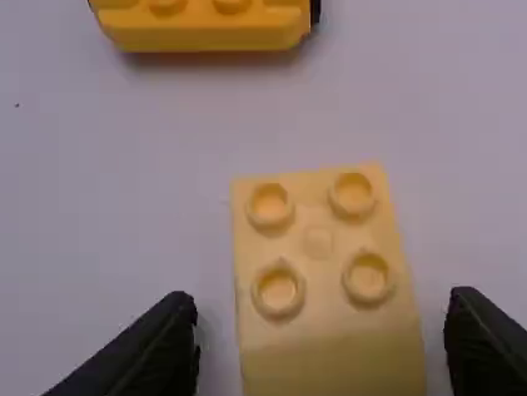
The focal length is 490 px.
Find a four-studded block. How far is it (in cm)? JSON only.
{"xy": [319, 297], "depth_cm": 8.8}
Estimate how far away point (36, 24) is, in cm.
14.6
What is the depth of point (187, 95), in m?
0.134
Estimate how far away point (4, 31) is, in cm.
14.5
